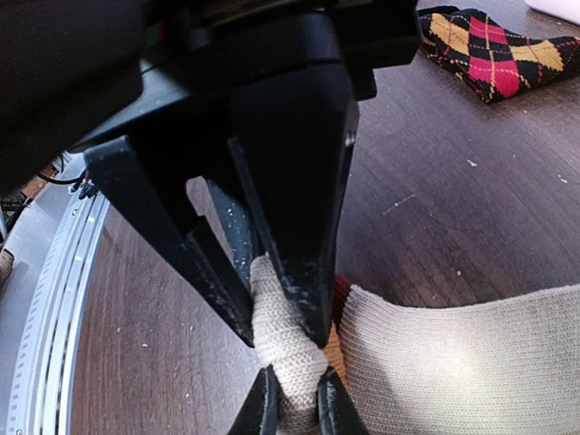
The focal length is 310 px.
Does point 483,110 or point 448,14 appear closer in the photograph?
point 483,110

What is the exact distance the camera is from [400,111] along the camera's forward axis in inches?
7.06

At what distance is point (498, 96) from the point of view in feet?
0.470

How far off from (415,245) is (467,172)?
1.85 inches

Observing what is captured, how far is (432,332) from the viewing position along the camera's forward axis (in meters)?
0.097

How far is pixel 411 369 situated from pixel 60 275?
12.98 inches

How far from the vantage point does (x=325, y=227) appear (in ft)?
0.197

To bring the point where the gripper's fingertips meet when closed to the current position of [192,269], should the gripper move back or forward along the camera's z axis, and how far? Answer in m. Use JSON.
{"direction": "back", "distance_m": 0.017}

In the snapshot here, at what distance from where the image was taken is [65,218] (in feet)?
1.151

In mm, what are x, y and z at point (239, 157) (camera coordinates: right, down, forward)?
(-10, -10, 54)

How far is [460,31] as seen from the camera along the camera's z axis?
18.2cm

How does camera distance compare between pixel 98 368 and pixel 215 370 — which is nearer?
pixel 215 370

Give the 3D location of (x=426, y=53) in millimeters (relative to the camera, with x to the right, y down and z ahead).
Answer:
(105, -130, 206)

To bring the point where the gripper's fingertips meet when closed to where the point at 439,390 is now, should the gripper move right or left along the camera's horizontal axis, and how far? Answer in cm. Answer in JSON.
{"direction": "right", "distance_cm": 4.7}

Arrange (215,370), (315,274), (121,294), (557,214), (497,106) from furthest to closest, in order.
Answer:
(121,294)
(497,106)
(215,370)
(557,214)
(315,274)

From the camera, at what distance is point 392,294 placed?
114 millimetres

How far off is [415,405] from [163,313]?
140 mm

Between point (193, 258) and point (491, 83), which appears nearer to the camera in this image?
point (193, 258)

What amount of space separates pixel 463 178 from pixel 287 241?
0.109 meters

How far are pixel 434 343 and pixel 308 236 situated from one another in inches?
2.74

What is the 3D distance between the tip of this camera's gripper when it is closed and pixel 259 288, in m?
0.034

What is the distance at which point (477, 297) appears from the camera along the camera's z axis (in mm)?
97

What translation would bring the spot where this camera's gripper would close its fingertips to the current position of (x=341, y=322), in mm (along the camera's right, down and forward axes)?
(16, -14, 21)

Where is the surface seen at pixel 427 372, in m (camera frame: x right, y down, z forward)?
(0.045, 0.053, 0.089)

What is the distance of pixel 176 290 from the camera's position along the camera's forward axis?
0.168 meters

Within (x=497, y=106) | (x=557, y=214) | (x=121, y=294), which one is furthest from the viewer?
(x=121, y=294)

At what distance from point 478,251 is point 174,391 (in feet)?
0.495
